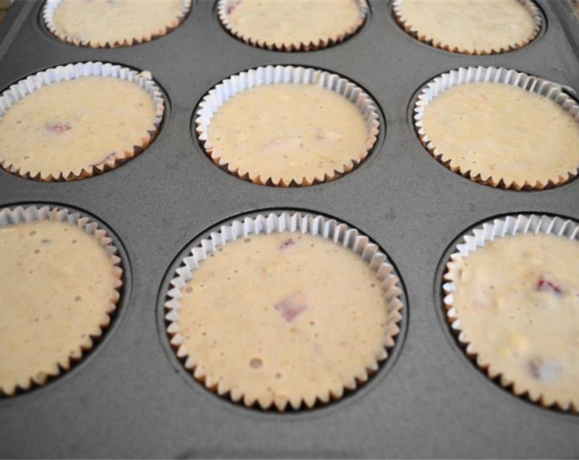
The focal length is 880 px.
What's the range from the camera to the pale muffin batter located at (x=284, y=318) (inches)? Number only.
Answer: 10.1
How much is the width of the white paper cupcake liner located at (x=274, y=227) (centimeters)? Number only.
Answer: 6.9
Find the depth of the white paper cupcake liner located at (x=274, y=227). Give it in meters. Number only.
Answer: 0.275
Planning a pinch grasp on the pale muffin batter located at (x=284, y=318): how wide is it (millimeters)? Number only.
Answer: 64
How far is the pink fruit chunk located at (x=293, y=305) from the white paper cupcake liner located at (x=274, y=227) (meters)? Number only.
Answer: 0.029
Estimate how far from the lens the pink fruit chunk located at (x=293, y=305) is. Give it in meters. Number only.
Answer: 0.259
